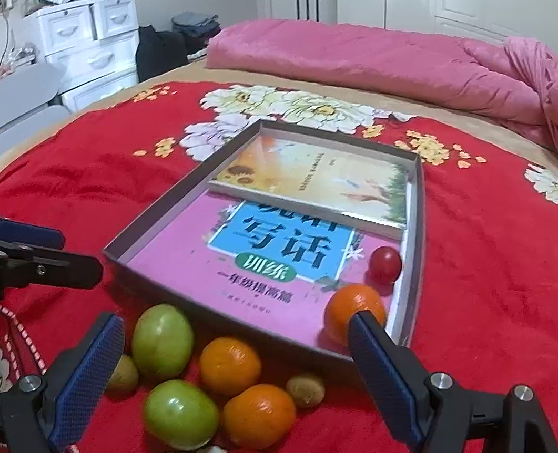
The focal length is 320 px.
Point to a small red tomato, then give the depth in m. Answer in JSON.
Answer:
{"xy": [385, 264], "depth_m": 0.237}

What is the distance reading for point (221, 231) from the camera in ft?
0.946

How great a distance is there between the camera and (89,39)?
1093 millimetres

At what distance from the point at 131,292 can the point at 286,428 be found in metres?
0.157

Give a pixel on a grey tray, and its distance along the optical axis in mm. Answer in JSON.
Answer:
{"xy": [158, 227], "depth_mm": 278}

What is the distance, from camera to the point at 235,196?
0.329m

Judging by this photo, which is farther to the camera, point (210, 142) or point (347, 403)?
point (210, 142)

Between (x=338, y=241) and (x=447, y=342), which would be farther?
(x=338, y=241)

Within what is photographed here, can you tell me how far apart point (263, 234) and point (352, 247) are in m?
0.080

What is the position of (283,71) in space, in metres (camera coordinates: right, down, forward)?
(0.020, -0.385, 0.740)

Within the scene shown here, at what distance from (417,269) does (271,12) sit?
3.569m

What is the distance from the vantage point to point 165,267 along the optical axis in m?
0.250

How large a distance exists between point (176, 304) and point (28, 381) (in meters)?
0.146

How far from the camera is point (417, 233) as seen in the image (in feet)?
0.889

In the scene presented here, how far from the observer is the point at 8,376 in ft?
0.531

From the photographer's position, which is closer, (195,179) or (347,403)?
(347,403)

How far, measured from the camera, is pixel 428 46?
917mm

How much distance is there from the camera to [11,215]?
278 mm

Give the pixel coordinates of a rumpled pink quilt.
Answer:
[557, 106]

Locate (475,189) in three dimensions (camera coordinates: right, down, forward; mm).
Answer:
(248, -45, 348)
